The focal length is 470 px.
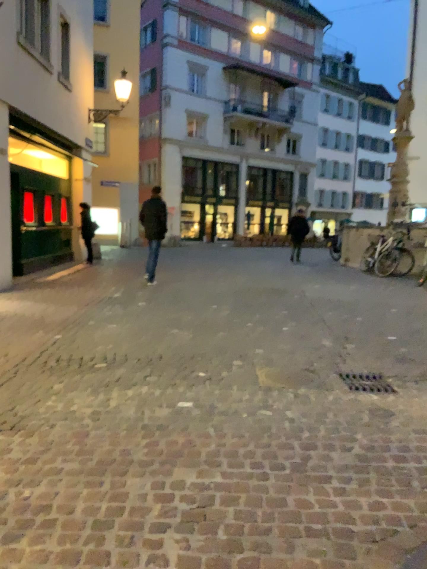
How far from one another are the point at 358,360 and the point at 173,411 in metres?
2.02

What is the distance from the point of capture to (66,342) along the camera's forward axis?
4.82m

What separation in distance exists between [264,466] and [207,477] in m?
0.32

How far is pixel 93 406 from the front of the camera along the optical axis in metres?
3.22

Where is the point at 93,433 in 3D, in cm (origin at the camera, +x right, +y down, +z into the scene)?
(-71, 92, 282)

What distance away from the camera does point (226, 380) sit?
3793 mm

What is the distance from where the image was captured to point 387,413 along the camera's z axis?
10.3 feet

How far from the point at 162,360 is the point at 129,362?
0.30 metres

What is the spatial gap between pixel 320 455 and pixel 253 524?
715mm

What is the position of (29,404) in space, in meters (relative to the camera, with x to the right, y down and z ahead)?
(-1.27, 0.87, 3.28)

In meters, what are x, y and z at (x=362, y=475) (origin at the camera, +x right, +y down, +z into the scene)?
(0.75, 0.99, 2.37)

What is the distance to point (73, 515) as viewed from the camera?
2.06 metres

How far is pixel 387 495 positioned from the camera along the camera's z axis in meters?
2.20

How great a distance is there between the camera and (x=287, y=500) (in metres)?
2.16

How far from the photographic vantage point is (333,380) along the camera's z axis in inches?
151

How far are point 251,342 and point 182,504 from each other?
2848 mm

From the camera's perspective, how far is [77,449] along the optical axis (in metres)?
2.63
